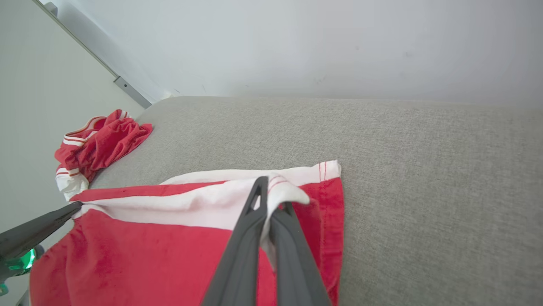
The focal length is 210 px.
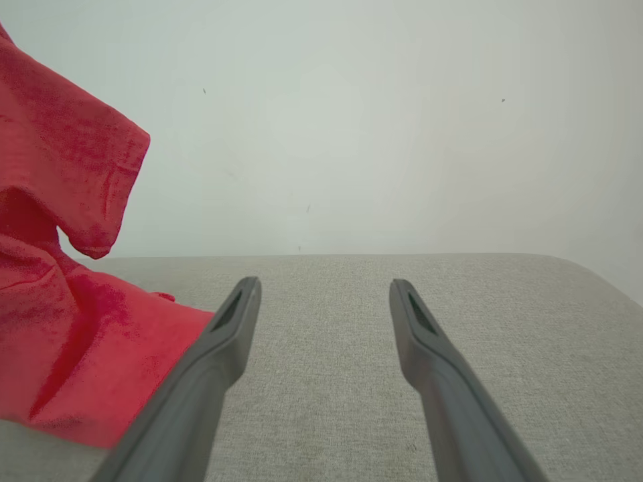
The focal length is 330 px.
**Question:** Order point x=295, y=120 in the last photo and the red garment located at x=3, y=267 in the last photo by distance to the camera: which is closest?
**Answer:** Of point x=295, y=120 in the last photo and the red garment located at x=3, y=267 in the last photo, the camera is closer to the red garment located at x=3, y=267 in the last photo.

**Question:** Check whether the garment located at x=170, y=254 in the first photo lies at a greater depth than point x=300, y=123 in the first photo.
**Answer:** No

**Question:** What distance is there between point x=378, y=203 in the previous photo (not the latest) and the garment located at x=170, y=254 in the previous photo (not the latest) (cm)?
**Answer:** The 3D distance between point x=378, y=203 in the previous photo (not the latest) and the garment located at x=170, y=254 in the previous photo (not the latest) comes to 17.4 cm.

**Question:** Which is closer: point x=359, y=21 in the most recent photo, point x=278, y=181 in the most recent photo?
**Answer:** Weighing point x=359, y=21 in the most recent photo against point x=278, y=181 in the most recent photo for camera distance, the nearer is point x=359, y=21 in the most recent photo.

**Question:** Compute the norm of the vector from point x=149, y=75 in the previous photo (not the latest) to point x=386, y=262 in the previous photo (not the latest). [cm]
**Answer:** The segment joining point x=149, y=75 in the previous photo (not the latest) and point x=386, y=262 in the previous photo (not the latest) has a length of 124.8 cm.

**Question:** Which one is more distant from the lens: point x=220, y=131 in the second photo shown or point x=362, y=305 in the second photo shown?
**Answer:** Between point x=220, y=131 in the second photo shown and point x=362, y=305 in the second photo shown, the object deeper in the scene is point x=220, y=131 in the second photo shown.

